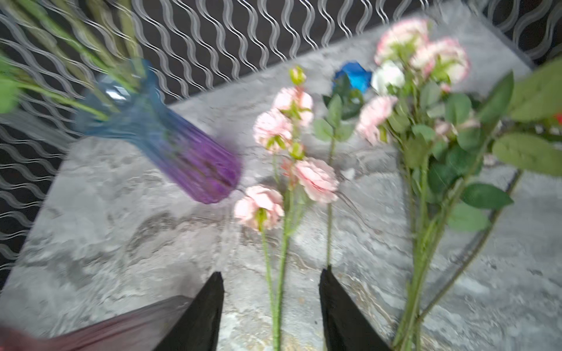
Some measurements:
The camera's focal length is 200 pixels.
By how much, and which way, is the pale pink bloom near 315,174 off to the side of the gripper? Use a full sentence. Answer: The lateral move that lines the hand up with the pale pink bloom near 315,174 is 5.9 centimetres to the right.
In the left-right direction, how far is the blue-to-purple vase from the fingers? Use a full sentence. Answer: The horizontal offset in the image from the tool tip to the blue-to-purple vase is 12.4 centimetres to the left.
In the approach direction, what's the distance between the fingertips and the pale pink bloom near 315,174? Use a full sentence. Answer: Along the gripper's pointing direction, the pale pink bloom near 315,174 lies ahead of the fingertips by 19.2 centimetres.
